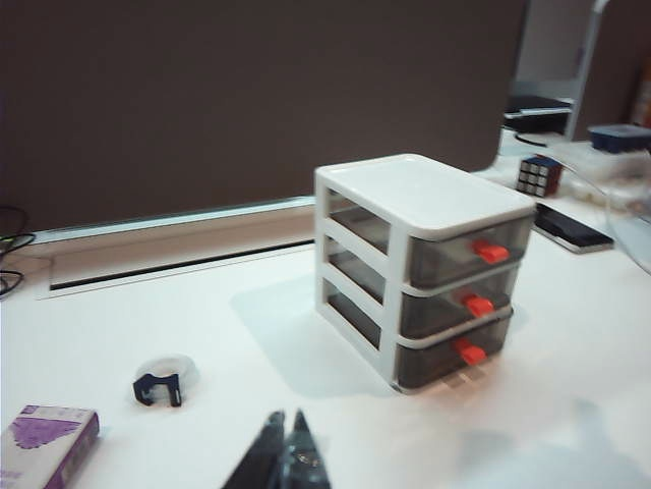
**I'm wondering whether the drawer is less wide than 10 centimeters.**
no

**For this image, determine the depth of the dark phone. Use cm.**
70.4

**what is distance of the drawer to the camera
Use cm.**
36.9

